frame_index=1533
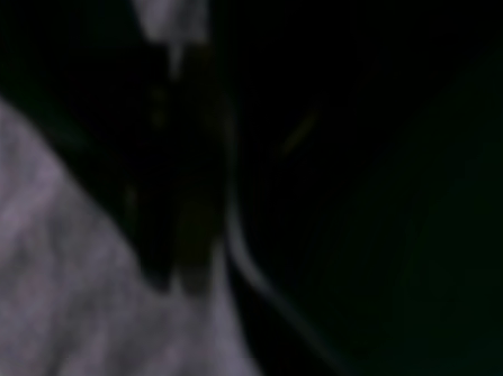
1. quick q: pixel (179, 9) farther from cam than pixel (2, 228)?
no
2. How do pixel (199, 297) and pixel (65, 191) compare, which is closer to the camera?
pixel (199, 297)
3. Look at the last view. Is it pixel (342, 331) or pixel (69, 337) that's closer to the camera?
pixel (342, 331)
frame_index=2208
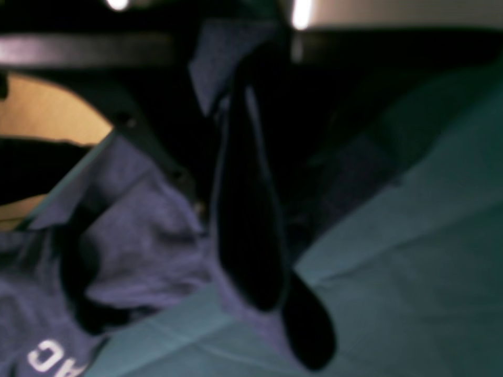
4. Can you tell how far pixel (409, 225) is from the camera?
0.150 metres
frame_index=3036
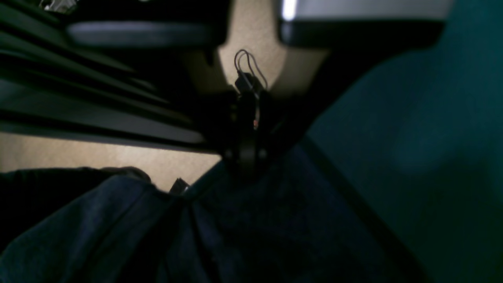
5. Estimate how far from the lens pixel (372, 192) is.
0.120 metres
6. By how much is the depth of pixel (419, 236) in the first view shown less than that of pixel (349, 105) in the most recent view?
0.029 metres
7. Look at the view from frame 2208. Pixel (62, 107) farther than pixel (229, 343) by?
1.118 metres
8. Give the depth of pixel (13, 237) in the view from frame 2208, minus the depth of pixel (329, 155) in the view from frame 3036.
0.139 metres
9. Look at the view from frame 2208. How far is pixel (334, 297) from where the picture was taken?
0.165 metres
